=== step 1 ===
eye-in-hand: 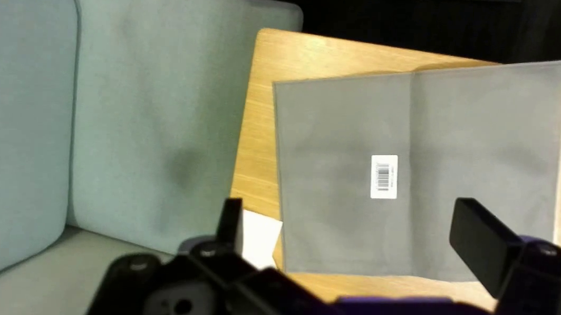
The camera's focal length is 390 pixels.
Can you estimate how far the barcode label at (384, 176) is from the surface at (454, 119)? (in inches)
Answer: 4.3 inches.
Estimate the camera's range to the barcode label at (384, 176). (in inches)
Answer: 19.6 inches.
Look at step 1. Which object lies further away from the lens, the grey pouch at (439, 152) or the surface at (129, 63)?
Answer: The surface at (129, 63).
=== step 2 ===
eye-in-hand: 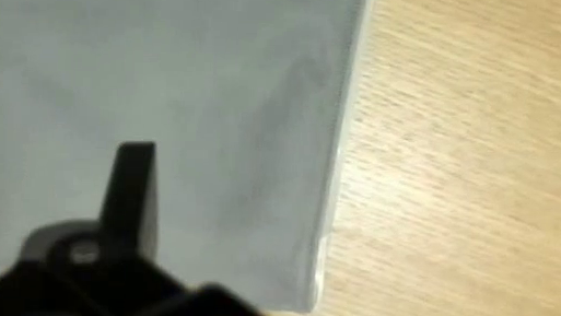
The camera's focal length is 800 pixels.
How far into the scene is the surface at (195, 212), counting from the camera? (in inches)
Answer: 12.8 inches.
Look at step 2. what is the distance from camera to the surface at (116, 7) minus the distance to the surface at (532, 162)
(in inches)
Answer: -2.0 inches.
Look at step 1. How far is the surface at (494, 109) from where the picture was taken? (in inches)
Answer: 18.4 inches.
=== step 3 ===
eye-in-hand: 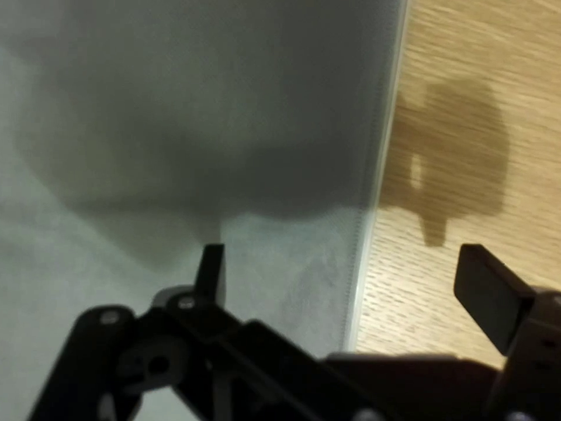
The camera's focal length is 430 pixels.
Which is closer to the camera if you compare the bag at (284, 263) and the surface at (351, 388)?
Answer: The surface at (351, 388).
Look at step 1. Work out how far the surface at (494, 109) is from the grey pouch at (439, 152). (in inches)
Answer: 3.1 inches.
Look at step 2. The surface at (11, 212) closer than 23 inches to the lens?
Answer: Yes.
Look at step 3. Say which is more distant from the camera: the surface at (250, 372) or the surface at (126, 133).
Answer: The surface at (126, 133).
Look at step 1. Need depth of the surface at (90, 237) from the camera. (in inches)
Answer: 38.7 inches.
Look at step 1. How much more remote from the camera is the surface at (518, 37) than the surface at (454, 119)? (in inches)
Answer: 24.9 inches.
